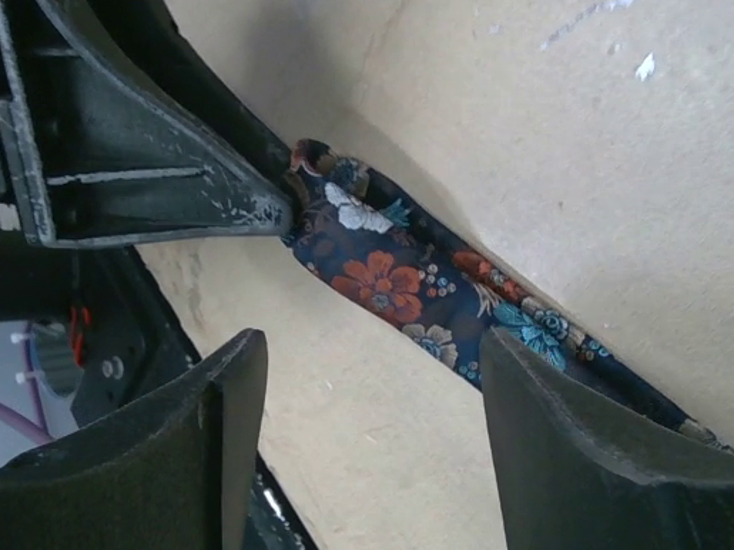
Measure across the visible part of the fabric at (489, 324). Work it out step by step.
Physical size ~ 3.6 cm
Opposite edges: (454, 371), (520, 285)
Apparent size = sqrt((520 - 454)**2 + (371 - 285)**2) = 108 px
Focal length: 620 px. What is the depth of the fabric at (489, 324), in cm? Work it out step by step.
Depth = focal length * physical size / apparent size = 620 * 3.6 / 108 = 20.7 cm
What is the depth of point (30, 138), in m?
0.186
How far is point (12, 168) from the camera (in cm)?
19.1
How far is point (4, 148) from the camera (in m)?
0.189
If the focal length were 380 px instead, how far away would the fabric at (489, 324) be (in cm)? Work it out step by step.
Depth = focal length * physical size / apparent size = 380 * 3.6 / 108 = 12.7 cm
